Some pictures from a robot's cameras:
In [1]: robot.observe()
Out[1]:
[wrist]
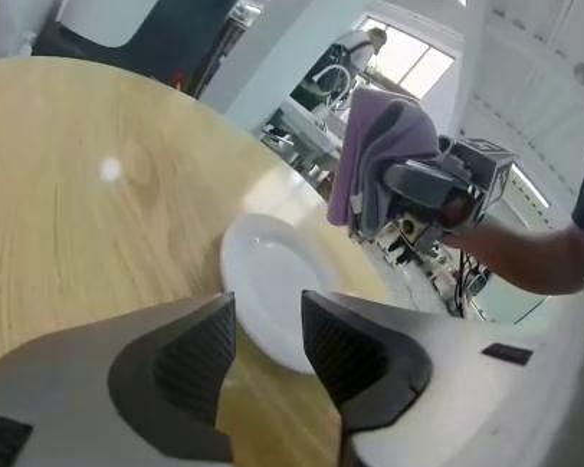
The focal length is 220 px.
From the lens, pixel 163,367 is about 2.1 inches away.
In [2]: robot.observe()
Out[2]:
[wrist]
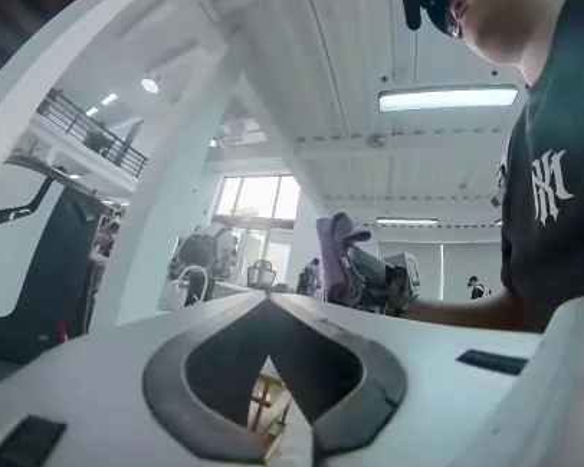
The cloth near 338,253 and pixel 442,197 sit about 140.7 inches from each other.
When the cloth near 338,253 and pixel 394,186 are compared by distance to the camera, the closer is the cloth near 338,253.
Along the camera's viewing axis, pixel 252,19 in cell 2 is 41.4 inches out.
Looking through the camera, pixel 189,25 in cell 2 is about 34.7 inches away.
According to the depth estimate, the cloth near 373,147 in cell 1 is 5.2 inches from the camera.
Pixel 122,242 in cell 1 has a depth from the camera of 4.1 inches.
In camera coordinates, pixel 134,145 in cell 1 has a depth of 5.8 inches.
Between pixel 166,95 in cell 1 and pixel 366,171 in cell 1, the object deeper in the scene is pixel 166,95 in cell 1.
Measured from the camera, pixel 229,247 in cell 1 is 6.6 inches away.
